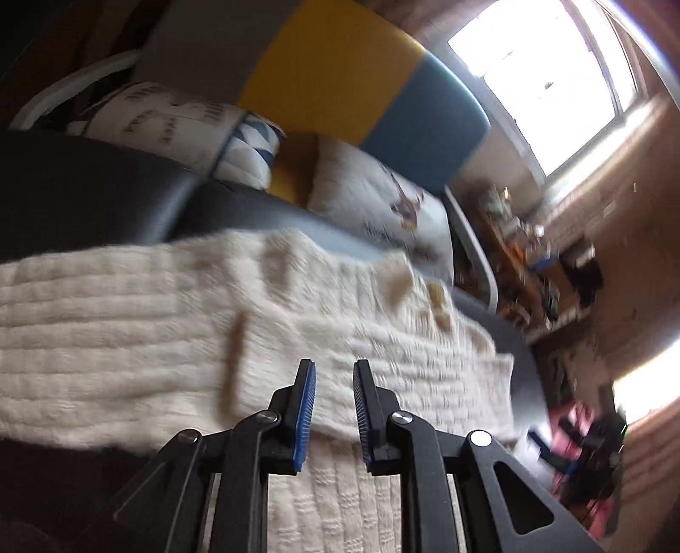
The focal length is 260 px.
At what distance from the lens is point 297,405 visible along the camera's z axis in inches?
3.20

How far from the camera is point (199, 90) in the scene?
12.76 inches

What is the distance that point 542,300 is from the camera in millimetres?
973

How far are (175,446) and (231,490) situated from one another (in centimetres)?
2.4

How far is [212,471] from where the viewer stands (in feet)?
0.190

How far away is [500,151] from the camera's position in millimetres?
859

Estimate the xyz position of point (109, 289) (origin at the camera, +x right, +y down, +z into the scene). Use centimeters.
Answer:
(-13.4, -0.5, 11.5)

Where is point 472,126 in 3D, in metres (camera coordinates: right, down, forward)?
(0.410, -0.505, 0.574)

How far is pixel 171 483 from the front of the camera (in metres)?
0.044

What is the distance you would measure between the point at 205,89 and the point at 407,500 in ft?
1.905

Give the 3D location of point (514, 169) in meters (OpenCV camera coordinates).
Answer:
(0.859, -0.603, 0.917)

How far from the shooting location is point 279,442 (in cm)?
6.8

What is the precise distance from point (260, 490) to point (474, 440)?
0.195 ft

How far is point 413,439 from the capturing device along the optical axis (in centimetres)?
6.4

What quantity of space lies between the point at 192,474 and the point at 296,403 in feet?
0.138

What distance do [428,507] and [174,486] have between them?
0.197 feet

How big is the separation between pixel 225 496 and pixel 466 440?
6.6 centimetres

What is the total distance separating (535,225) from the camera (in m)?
0.918
